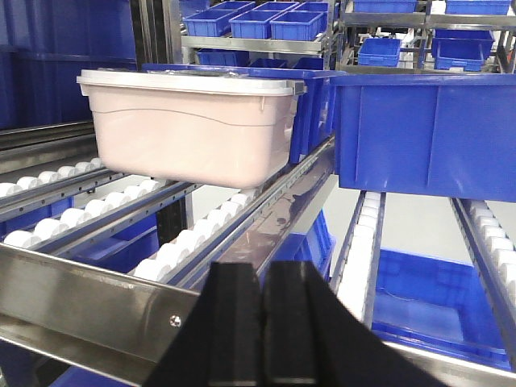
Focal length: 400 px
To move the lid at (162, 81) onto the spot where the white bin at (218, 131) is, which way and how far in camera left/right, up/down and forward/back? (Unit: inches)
right 2.8 inches / down 2.5 inches / forward 0.4 inches
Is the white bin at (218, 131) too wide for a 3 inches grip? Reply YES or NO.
YES
